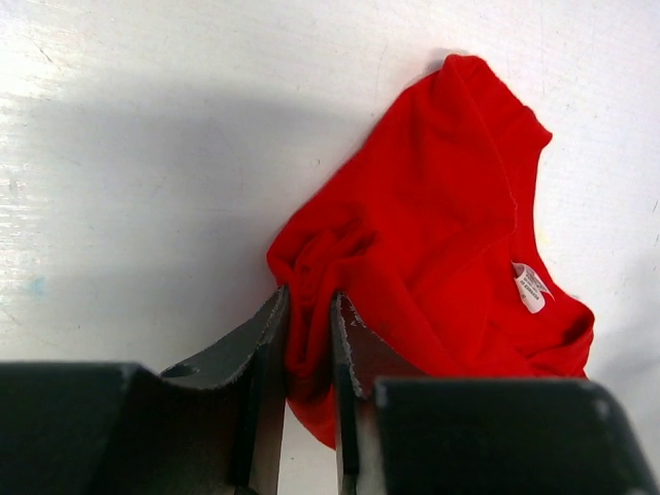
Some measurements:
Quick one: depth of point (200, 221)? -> 14.7 centimetres.
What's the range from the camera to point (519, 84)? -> 21.2 centimetres.
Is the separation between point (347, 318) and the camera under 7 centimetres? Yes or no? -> No.
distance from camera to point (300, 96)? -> 15.4 centimetres.
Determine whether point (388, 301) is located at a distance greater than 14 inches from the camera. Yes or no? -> No.
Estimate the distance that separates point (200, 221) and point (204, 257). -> 1.4 centimetres.
